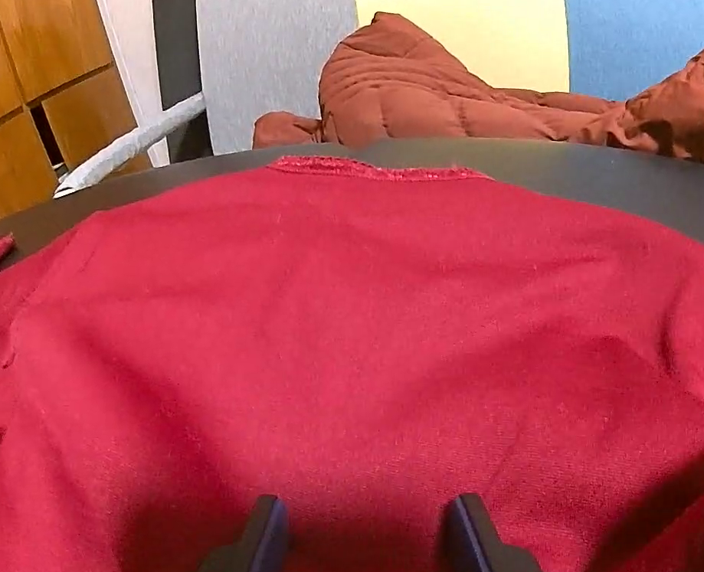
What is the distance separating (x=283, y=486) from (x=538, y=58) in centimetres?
84.7

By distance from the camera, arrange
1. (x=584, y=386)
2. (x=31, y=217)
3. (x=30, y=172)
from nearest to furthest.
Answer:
(x=584, y=386)
(x=31, y=217)
(x=30, y=172)

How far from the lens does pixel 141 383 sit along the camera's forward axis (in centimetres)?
16.2

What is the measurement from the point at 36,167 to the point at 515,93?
1142 millimetres

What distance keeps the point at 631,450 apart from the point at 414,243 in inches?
5.01

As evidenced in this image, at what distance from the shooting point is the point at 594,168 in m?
0.306

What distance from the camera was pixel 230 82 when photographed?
94.3cm

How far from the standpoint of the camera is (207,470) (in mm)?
134

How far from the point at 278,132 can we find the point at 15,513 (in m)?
0.712

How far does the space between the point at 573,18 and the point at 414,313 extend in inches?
31.65

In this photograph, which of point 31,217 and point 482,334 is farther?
point 31,217

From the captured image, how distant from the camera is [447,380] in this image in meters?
0.145

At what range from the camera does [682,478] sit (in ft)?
0.320

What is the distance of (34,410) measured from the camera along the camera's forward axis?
15.8 centimetres

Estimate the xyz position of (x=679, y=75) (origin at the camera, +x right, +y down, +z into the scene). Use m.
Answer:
(0.274, -0.201, 0.308)

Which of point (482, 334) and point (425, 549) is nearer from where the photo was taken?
point (425, 549)

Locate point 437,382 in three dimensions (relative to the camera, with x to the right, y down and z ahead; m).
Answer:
(0.027, 0.030, 0.145)

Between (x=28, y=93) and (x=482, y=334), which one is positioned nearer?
(x=482, y=334)

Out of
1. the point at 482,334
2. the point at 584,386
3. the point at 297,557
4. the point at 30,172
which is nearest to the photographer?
the point at 297,557

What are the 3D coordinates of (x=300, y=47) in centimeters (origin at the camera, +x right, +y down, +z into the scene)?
(-10.3, -48.8, 86.6)

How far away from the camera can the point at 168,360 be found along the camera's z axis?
17.0cm

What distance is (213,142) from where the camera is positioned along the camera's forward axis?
1.017 m

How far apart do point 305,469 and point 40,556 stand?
9.6 centimetres
